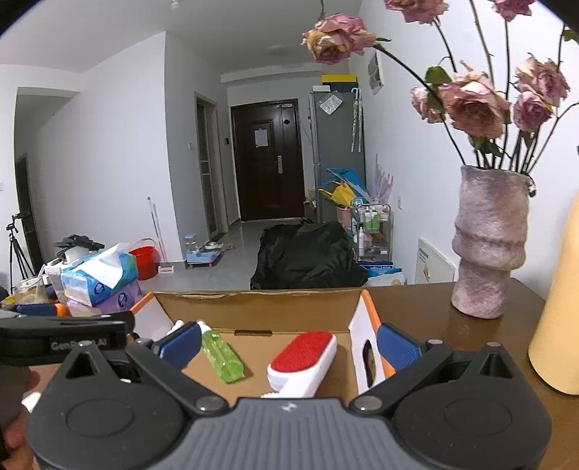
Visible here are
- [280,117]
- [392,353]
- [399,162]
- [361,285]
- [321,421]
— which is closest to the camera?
[321,421]

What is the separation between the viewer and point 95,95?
207.6cm

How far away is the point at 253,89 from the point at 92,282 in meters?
4.640

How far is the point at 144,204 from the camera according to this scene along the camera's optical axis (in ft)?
8.263

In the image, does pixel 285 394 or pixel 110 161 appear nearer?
pixel 285 394

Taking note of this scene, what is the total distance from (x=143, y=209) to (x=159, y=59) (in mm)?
1667

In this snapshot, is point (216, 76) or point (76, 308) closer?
point (76, 308)

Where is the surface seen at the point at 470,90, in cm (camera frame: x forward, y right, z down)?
(16.3, 16.1, -15.3)

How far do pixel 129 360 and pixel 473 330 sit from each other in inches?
17.14

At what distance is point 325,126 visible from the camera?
8.505ft

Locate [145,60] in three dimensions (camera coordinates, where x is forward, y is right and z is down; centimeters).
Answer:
(196.2, -155.9, -214.4)

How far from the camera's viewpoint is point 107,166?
7.797 feet

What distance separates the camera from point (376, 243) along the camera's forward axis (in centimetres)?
190.0

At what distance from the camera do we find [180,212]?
2.720m

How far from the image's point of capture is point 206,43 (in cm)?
244.3

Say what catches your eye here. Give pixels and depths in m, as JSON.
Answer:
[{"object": "lint brush", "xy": [301, 362], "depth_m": 0.252}, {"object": "green spray bottle", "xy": [220, 353], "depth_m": 0.312}]

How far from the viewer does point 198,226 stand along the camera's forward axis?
10.413ft

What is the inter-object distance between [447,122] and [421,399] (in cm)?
114.4
